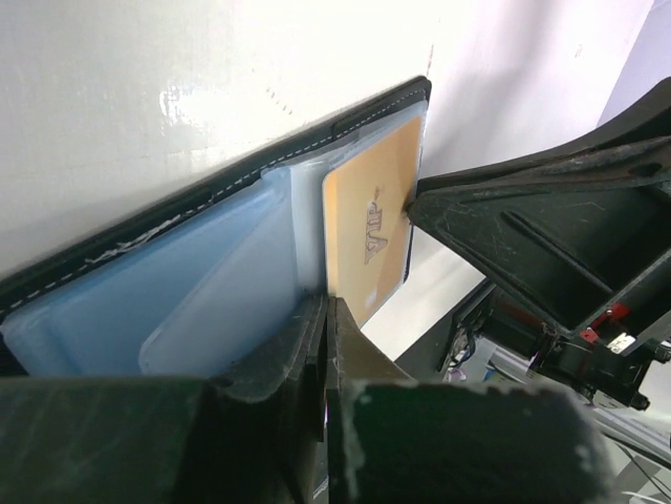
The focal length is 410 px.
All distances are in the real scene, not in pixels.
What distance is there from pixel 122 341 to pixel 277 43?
0.251 feet

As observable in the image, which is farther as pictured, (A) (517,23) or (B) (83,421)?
(A) (517,23)

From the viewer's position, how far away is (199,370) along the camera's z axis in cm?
10.9

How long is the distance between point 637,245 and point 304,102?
5.04 inches

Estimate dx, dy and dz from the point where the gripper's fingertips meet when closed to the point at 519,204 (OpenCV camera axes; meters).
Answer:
(0.072, -0.036, 0.004)

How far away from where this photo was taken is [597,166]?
0.486 ft

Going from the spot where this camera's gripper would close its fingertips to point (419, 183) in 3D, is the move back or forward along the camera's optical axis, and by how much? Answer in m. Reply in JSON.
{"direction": "forward", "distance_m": 0.026}

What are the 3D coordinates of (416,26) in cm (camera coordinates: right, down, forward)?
(2.6, -7.8, 13.9)

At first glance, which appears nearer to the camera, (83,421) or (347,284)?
(83,421)

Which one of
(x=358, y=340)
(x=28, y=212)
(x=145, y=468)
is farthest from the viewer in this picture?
(x=358, y=340)

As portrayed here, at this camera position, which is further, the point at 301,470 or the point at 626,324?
the point at 626,324

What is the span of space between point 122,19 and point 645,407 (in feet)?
1.400

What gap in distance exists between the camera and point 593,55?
0.355 meters

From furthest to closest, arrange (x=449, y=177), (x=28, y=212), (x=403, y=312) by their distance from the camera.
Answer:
(x=403, y=312) > (x=449, y=177) > (x=28, y=212)

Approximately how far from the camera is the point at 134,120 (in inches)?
3.15

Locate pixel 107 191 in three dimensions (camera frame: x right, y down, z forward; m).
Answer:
(-0.047, -0.013, 0.082)

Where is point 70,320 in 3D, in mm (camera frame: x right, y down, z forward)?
(-50, 12, 75)

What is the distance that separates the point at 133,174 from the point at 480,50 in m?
0.163

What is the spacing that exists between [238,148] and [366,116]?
0.159 feet

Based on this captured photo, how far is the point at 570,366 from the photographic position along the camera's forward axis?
0.362 m

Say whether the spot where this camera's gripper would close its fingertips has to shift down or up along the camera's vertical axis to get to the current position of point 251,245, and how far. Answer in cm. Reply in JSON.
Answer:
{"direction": "up", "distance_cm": 1.9}

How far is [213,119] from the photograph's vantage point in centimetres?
9.4

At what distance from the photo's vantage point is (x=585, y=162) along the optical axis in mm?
150

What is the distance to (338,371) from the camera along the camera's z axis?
0.080 meters

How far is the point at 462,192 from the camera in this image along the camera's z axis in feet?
0.510

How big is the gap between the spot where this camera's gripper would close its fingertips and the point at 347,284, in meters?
0.011
